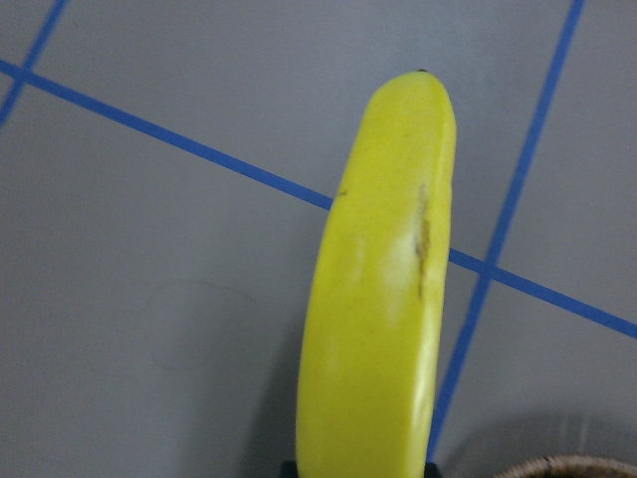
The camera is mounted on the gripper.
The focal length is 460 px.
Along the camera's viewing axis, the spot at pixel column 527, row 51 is 37.9 cm out.
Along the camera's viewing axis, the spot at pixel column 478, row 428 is 33.7 cm out.
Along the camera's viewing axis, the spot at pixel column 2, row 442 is 36.5 cm out.
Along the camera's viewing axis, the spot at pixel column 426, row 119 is 14.6 cm out.
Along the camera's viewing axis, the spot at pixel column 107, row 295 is 38.4 cm out.
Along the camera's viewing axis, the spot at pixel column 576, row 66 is 37.3 cm out.
